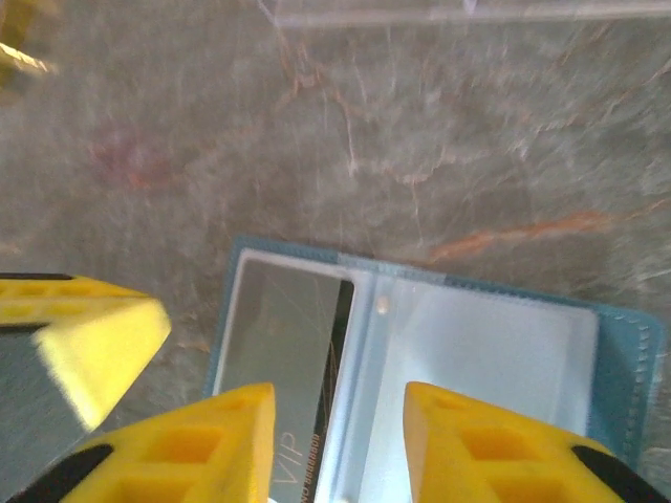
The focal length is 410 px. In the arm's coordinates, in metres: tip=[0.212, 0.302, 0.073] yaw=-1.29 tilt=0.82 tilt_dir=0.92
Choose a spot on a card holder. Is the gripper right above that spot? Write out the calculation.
Card holder: at (629, 357)
Where the gripper would land: (426, 376)
Error right in the picture ≈ 0.057 m
Error up in the picture ≈ 0.009 m
Picture right, in the arm's axes = (cos(yaw), sin(yaw)) = (cos(-1.29), sin(-1.29)) = (0.277, -0.961)
Picture up, in the arm's axes = (-sin(yaw), cos(yaw)) = (0.961, 0.277)
Move = error right × picture right + error up × picture up = 0.057 × (0.277, -0.961) + 0.009 × (0.961, 0.277) = (0.024, -0.052) m
New position = tip + move = (0.212, 0.302) + (0.024, -0.052) = (0.236, 0.250) m
Distance to move = √(0.024² + (-0.052)²) = 0.057 m
Lined up (within 0.02 m)? 0.057 ≥ 0.02, so no
